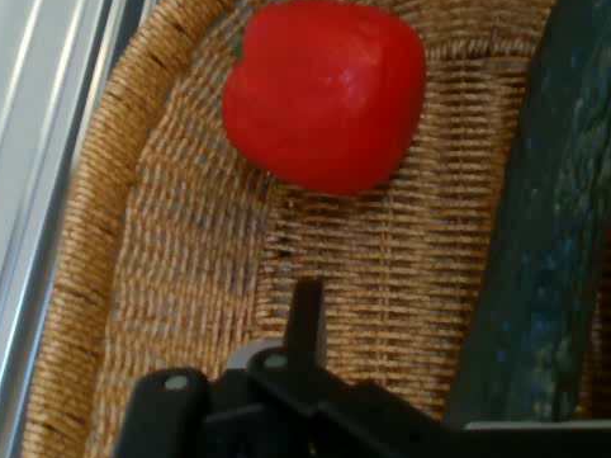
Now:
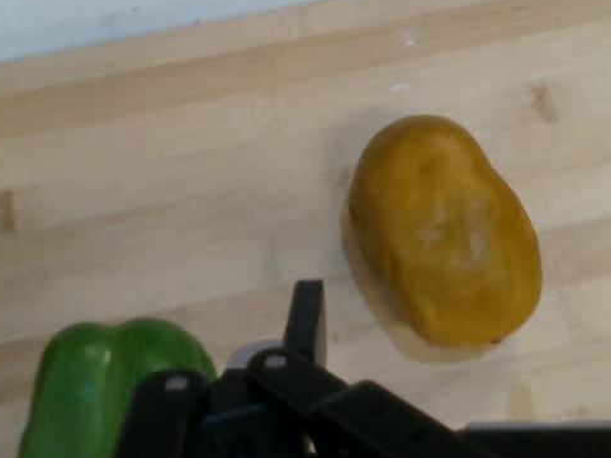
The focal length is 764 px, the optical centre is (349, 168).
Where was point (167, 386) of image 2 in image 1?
on the gripper
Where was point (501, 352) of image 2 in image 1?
out of view
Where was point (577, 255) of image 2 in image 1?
out of view
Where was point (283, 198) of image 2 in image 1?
out of view
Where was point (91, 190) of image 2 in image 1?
out of view
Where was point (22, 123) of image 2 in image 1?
out of view
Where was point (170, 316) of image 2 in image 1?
out of view
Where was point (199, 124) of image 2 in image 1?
out of view
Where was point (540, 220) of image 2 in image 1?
out of view
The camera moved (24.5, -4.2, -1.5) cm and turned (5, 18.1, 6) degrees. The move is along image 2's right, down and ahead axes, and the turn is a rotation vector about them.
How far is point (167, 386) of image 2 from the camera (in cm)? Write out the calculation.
Match in image 1: it moves with the camera, so can't triangulate
Depth by eye ~ 12.0 cm
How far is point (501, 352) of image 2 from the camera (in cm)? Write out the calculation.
Match in image 1: out of view, so can't triangulate
Depth by eye ~ 31.6 cm
